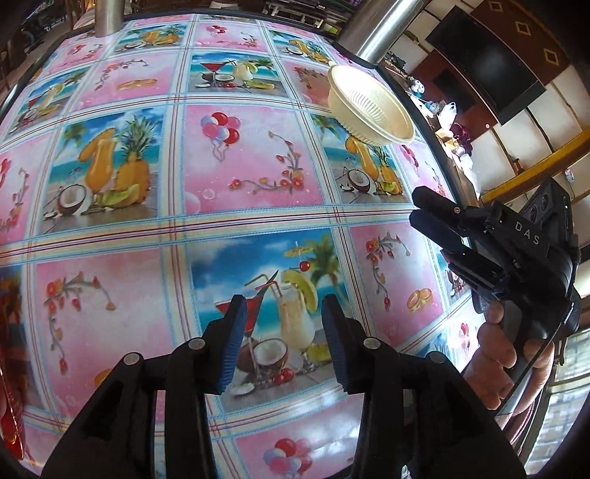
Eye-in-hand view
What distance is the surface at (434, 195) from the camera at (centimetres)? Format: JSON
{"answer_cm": 12.9}
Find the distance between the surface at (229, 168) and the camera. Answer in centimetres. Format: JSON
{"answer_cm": 18.3}
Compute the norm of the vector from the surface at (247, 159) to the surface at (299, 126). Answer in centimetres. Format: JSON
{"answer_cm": 8.3}
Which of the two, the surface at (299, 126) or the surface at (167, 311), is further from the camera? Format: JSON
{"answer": "surface at (299, 126)"}
